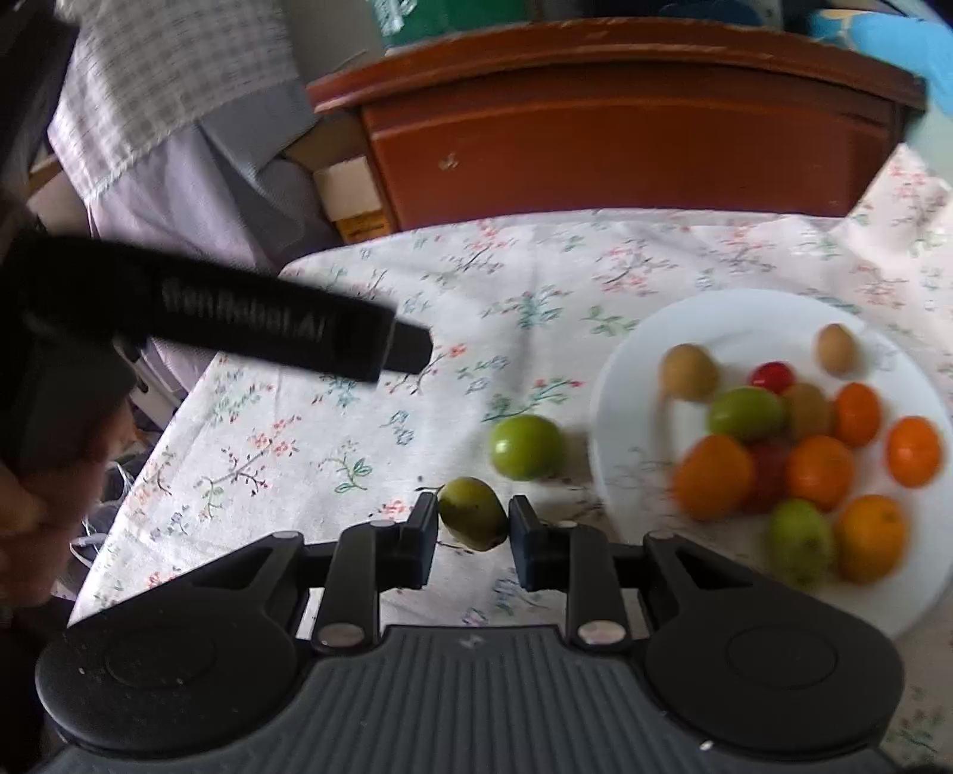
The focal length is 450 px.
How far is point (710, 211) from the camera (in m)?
0.29
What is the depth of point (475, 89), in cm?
26.1
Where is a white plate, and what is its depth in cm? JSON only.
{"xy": [640, 431], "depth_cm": 18.6}
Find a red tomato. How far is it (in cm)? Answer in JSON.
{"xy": [769, 455], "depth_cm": 14.7}
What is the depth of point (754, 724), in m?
0.03
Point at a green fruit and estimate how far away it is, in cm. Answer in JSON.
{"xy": [471, 511], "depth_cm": 13.5}
